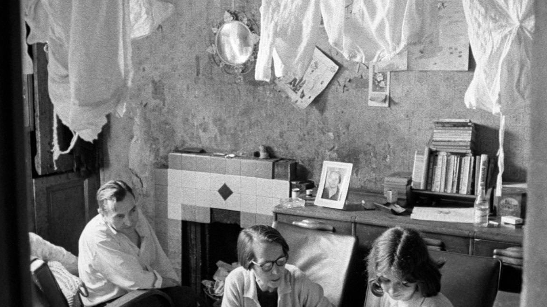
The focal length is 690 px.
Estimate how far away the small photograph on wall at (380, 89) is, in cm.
471.5
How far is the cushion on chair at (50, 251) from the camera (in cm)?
474.6
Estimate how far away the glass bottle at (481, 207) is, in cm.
395.5
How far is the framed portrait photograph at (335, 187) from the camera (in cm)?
450.8
